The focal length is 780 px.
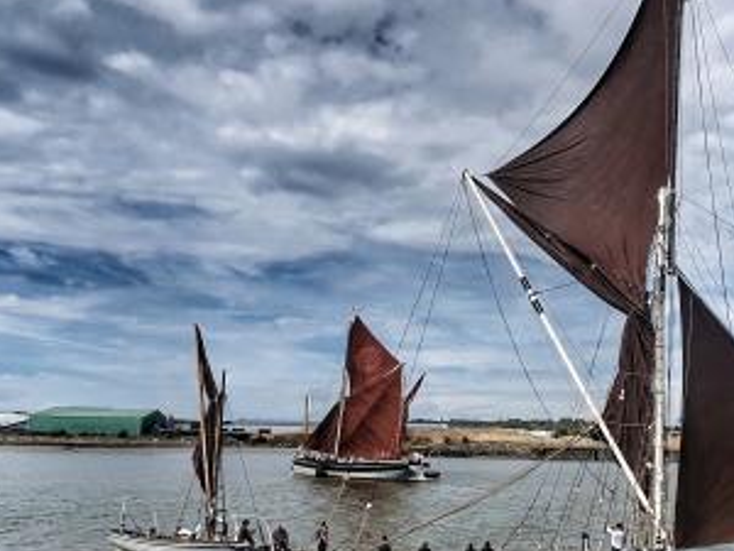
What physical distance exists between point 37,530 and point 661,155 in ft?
147

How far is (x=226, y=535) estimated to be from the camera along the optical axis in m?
28.6

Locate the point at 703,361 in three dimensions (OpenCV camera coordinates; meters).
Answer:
(11.05, 2.82, 23.76)

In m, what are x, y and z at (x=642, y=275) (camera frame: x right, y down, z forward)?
(9.31, 0.03, 24.76)

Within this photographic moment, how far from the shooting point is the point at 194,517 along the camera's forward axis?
5919cm

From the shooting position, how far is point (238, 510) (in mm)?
63611

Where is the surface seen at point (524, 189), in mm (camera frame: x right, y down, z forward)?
(5577, -2897, 26137)

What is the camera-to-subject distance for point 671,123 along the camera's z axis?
2458 cm

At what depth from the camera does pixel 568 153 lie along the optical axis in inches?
1016

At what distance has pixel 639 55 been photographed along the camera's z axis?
82.4 ft

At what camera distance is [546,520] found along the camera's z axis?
58568mm

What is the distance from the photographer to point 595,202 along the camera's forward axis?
25314 millimetres

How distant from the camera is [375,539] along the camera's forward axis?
4761cm
